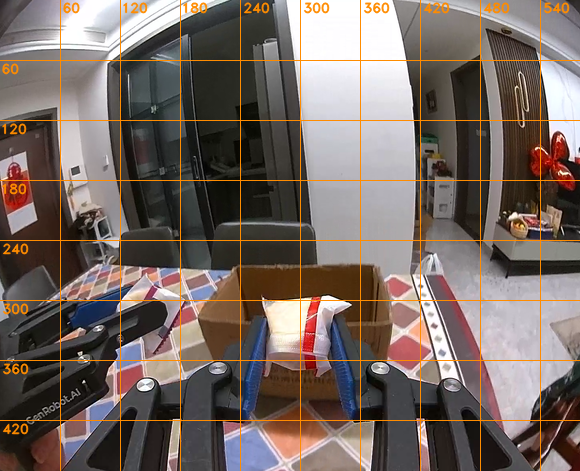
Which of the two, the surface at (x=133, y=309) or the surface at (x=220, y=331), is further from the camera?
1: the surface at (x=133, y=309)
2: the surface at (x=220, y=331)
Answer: 2
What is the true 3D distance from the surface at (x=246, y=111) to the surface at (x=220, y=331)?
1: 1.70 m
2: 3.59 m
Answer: 2
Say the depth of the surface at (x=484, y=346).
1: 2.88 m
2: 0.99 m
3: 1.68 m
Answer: 2
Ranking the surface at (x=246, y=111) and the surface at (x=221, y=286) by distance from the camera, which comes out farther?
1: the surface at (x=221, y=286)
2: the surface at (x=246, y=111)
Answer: 2
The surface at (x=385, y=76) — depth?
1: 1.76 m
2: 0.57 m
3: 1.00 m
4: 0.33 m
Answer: 3
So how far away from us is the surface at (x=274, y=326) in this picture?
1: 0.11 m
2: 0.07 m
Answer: 1
